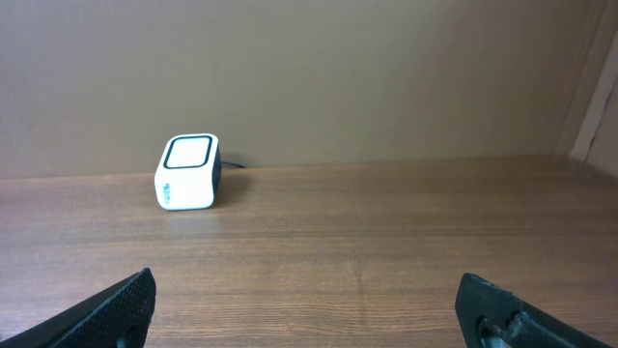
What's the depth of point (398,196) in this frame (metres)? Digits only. 0.506
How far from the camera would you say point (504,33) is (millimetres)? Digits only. 536
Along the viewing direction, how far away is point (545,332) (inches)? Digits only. 2.4
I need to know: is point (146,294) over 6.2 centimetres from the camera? yes
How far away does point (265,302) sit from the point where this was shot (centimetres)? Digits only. 32.4
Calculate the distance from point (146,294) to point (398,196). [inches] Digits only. 18.1
